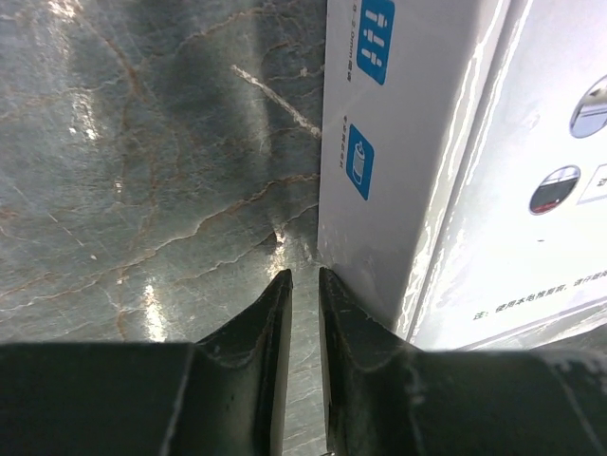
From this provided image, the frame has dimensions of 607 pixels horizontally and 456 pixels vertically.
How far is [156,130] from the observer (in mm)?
106

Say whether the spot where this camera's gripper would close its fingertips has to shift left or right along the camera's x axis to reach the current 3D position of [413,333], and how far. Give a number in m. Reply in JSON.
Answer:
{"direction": "right", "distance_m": 0.030}

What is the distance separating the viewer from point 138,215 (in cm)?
12.1

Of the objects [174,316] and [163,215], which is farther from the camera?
[174,316]

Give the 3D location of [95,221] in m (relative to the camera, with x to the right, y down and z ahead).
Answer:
(-0.068, -0.002, 0.118)

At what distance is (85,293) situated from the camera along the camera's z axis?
134mm

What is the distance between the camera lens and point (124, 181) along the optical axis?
0.369 ft

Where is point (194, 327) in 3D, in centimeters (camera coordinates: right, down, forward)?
(-5.1, 4.4, 16.6)

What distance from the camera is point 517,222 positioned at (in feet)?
0.27

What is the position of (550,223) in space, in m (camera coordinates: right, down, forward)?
(0.058, -0.001, 0.088)

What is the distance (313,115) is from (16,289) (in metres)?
0.12

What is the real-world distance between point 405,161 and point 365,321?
0.04 metres

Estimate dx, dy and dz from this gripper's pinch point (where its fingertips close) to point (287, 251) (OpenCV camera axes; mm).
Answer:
(-7, -10, 5)

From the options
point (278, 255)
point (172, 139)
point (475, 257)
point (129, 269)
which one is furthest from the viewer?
point (278, 255)

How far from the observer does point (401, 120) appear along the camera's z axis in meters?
0.07

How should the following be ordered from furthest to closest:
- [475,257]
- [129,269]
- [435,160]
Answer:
1. [129,269]
2. [475,257]
3. [435,160]

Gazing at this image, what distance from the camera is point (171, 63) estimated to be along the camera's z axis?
0.10 meters

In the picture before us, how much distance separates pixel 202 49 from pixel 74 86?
1.31 inches

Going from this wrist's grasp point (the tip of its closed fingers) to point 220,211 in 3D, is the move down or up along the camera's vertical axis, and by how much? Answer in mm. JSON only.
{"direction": "up", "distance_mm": 25}

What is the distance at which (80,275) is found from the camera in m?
0.13

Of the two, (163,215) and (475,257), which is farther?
(163,215)

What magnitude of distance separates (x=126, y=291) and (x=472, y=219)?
0.12m

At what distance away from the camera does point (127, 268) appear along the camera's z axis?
13.3 cm

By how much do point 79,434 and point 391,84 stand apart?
7.3 centimetres

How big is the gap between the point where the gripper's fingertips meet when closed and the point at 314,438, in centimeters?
21.3

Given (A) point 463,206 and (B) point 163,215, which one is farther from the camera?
(B) point 163,215

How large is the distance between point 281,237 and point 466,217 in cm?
8.5
